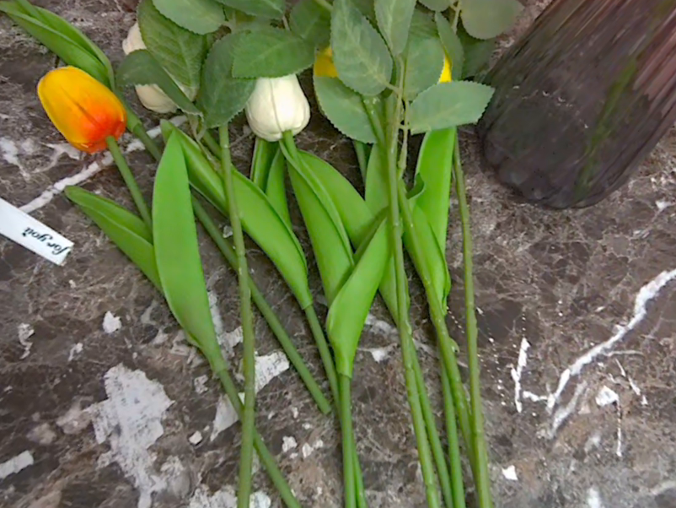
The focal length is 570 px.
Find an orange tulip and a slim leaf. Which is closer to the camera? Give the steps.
Orange tulip: at (83, 106), depth ≈ 28.3 cm
Slim leaf: at (453, 103), depth ≈ 32.6 cm
Depths: 28.3 < 32.6
Answer: orange tulip
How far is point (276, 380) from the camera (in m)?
0.279
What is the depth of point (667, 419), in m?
0.313
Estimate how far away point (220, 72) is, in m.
0.299
